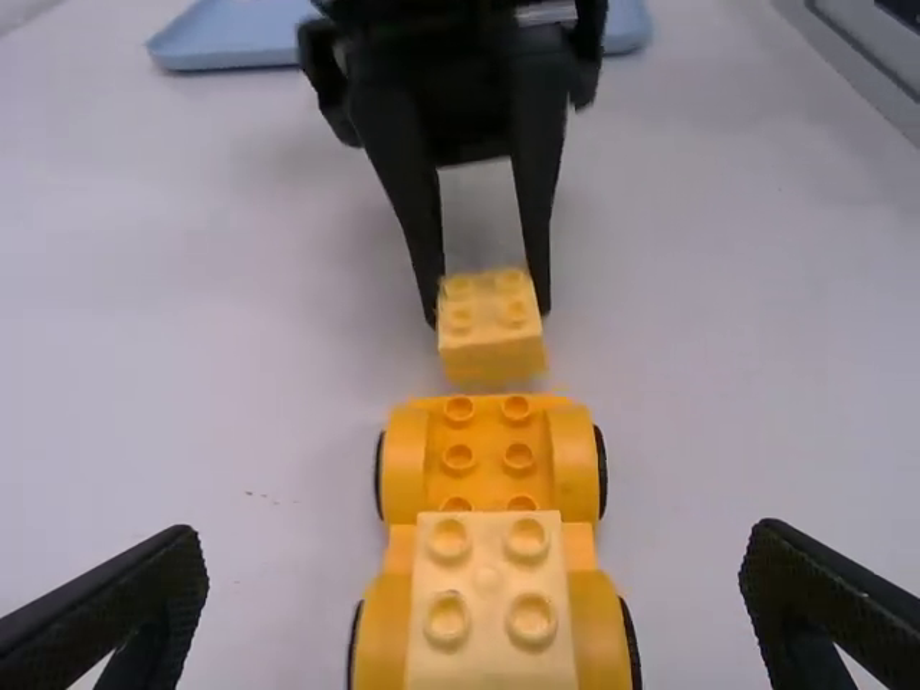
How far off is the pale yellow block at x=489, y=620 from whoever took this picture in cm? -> 10.7 cm
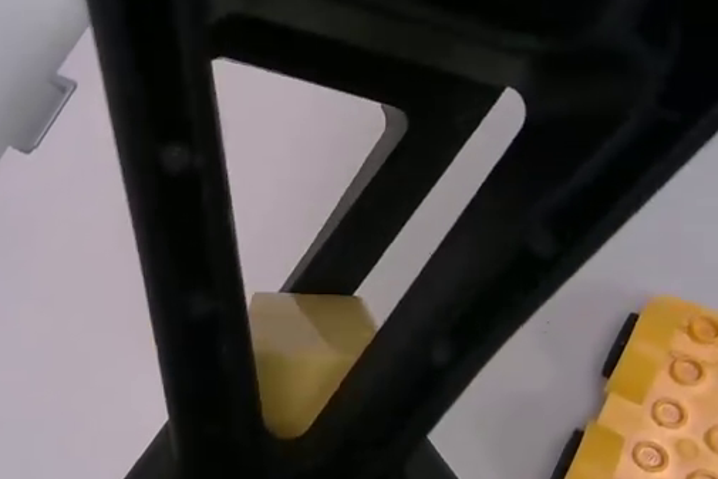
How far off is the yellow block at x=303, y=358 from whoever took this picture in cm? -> 6.7 cm
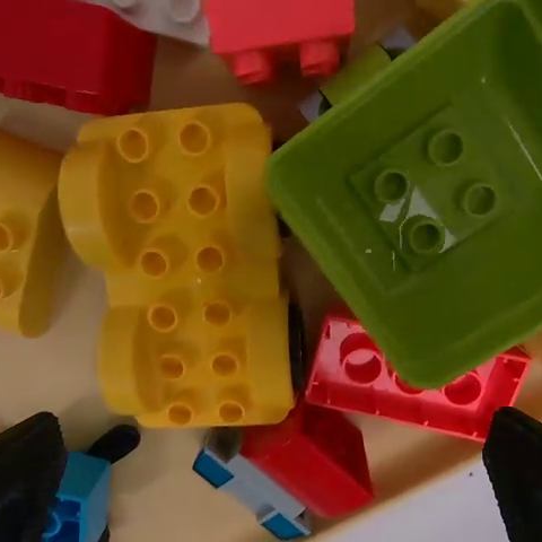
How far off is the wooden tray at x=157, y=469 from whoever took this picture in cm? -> 17.5 cm
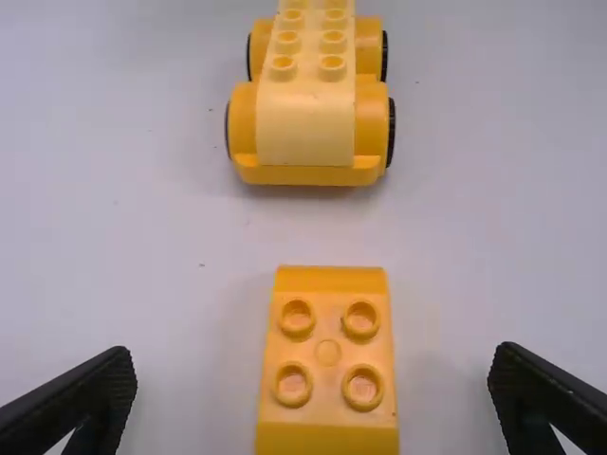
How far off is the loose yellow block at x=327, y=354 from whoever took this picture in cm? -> 8.9 cm
